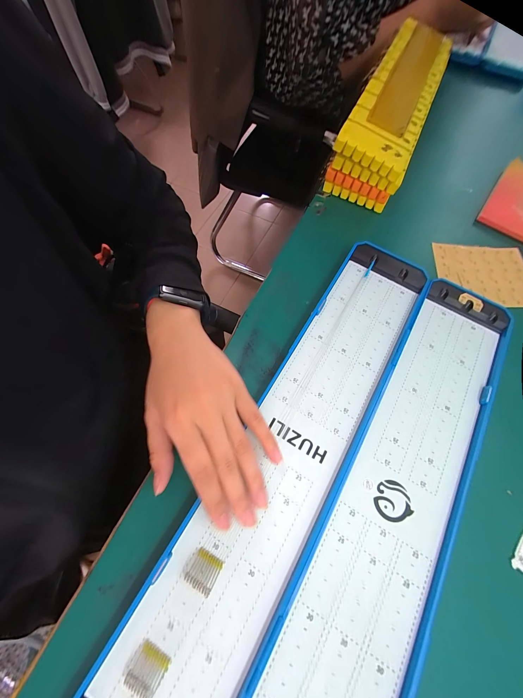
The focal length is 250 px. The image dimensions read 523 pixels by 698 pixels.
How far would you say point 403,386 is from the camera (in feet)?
0.767

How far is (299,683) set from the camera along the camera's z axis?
6.38 inches

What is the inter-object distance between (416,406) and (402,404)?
0.013 metres

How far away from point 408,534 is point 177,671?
0.180 metres

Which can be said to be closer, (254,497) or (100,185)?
(254,497)

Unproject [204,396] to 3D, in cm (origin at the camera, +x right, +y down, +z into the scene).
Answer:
(-4.1, 3.4, 18.6)

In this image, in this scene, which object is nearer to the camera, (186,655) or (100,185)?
(186,655)

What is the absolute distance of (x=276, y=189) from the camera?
32.79 inches

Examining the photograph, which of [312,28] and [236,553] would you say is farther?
[312,28]

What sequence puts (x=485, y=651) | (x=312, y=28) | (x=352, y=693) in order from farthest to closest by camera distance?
(x=312, y=28), (x=485, y=651), (x=352, y=693)

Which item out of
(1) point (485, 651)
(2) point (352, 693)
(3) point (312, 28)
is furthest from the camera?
(3) point (312, 28)

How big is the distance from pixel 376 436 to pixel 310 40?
650 millimetres

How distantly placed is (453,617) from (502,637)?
0.096ft

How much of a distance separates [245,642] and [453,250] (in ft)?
1.358

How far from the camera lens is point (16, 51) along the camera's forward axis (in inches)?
5.48

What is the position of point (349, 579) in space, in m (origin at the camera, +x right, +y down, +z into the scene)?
(0.063, 0.166, 0.182)

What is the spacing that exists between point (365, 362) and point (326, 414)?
64 millimetres

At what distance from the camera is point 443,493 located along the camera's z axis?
0.204 m

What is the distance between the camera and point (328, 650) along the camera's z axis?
168mm

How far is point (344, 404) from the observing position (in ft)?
0.743

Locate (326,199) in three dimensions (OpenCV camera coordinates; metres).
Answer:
(0.083, -0.191, 0.325)

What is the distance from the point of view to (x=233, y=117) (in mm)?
591

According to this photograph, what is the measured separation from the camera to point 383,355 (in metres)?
0.244
